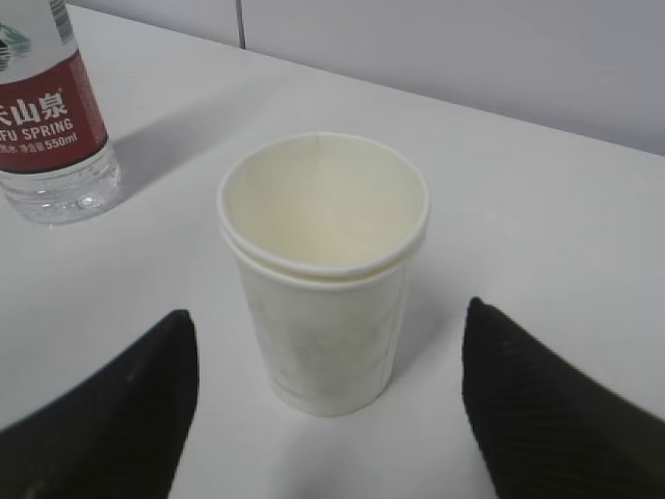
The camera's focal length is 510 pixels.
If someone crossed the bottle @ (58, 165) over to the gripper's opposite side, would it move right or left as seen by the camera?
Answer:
Right.
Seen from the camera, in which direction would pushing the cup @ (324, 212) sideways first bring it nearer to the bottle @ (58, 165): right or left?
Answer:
Left.
